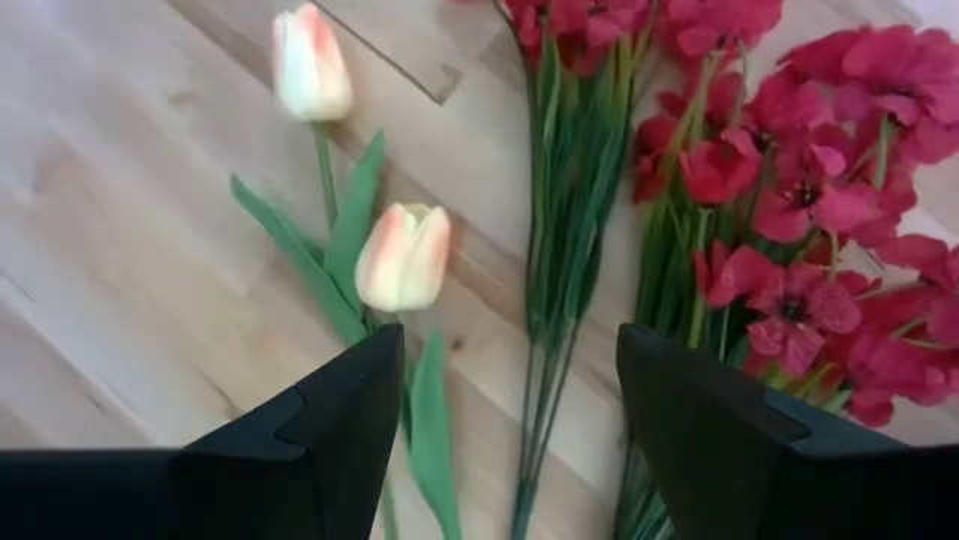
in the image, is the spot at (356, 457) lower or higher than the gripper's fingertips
Lower
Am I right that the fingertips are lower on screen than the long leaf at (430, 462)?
No
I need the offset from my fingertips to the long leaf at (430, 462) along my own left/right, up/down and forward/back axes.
Left: 3.1 centimeters / down: 9.7 centimeters / forward: 6.9 centimeters
